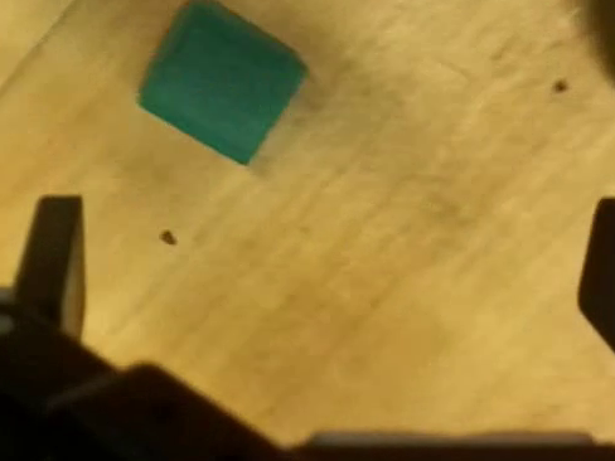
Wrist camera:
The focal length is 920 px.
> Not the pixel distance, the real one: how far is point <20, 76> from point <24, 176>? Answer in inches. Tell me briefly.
Somewhere around 1.4 inches.
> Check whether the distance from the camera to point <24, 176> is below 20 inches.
Yes.
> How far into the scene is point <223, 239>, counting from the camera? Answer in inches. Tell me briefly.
About 13.2 inches from the camera.
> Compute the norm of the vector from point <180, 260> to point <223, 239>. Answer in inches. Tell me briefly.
About 0.7 inches.
